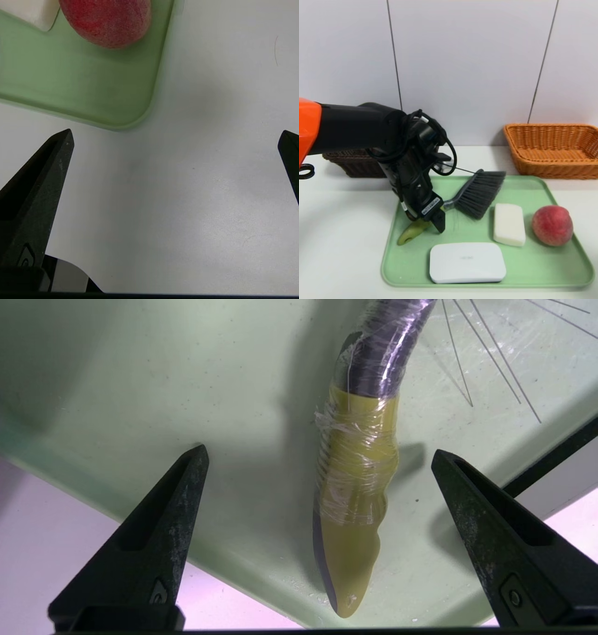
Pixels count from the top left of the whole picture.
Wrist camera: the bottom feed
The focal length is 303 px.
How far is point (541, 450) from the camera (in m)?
0.135
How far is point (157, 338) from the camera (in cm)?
10.5
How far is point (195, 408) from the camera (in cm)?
11.7
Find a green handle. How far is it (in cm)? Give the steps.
Pixel: (354, 485)
Opposite edges: (315, 499), (385, 506)
Apparent size = sqrt((385 - 315)^2 + (506 - 499)^2) = 70 px
Real size: about 2.6 cm
Depth = focal length * real size / apparent size = 303 * 2.6 / 70 = 11.3 cm
